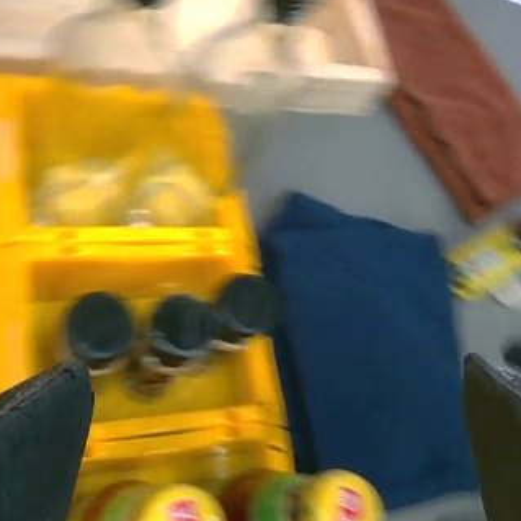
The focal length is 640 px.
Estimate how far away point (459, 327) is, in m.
0.59
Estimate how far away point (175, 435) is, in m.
0.37
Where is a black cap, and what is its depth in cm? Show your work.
Position in the image: (100, 327)
Opposite edges: (93, 292), (105, 365)
Apparent size = sqrt((105 - 93)^2 + (365 - 292)^2) = 74 px
Real size ≈ 4.0 cm
Depth = focal length * real size / apparent size = 640 * 4.0 / 74 = 34.6 cm
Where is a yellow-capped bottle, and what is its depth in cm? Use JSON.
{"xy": [284, 515], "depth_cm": 29.5}
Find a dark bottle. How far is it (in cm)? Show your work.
Position in the image: (183, 327)
Opposite edges: (146, 336), (199, 361)
Apparent size = sqrt((199 - 146)^2 + (361 - 336)^2) = 59 px
Real size ≈ 3.3 cm
Depth = focal length * real size / apparent size = 640 * 3.3 / 59 = 35.8 cm
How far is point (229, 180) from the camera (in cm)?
49.7
